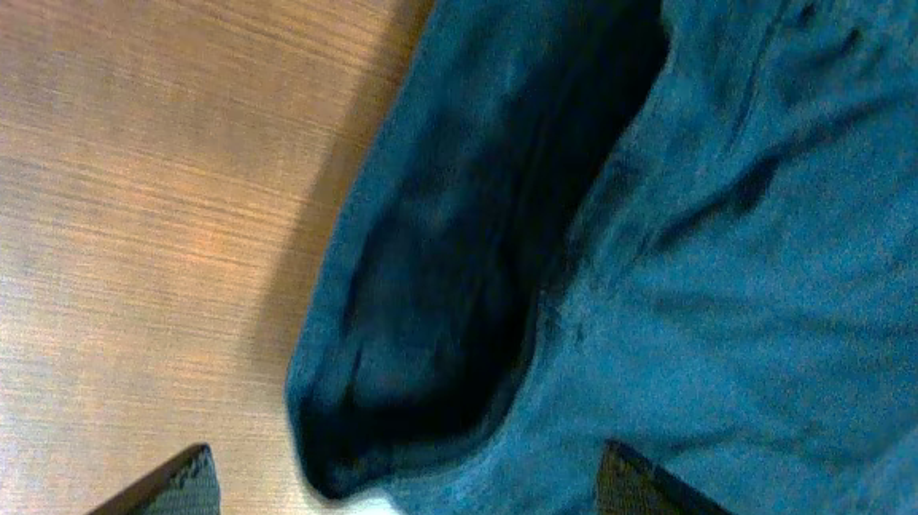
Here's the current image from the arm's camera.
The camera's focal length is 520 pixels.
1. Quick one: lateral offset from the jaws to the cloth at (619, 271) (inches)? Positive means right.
+2.5
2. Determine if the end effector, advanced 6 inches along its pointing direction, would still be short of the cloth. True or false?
False
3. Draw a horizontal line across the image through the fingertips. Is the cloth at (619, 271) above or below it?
Above
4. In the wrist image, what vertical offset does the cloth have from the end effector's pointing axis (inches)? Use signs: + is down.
-0.3
